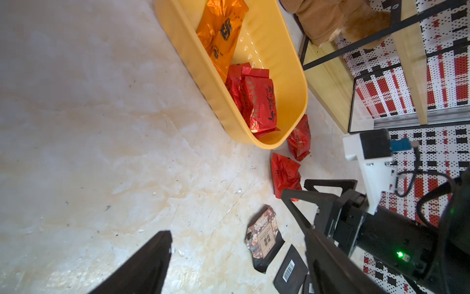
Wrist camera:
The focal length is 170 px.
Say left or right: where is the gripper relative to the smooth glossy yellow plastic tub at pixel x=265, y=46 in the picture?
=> Left.
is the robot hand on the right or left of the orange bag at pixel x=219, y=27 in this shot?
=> Right.
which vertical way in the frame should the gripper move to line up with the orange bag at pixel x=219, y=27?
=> Up.
